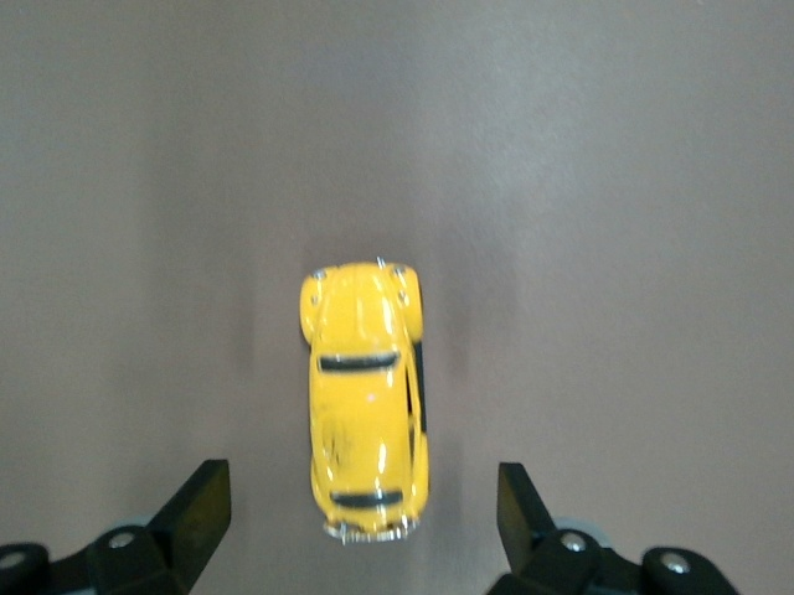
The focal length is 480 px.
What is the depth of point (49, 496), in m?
0.199
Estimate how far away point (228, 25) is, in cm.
19.5
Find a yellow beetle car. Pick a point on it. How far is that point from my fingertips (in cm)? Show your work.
Where the fingertips would meet: at (368, 474), depth ≈ 16.4 cm
Yellow beetle car: at (360, 306), depth ≈ 17.2 cm
Ahead = object depth - fingertip depth = 17.2 - 16.4 = 0.8 cm
Right of the fingertips ≈ -0.3 cm
Down from the fingertips ≈ -5.7 cm
Distance = √(ahead² + right² + down²) = √(0.8² + (-0.3)² + (-5.7)²) = 5.8 cm
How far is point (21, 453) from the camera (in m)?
0.199
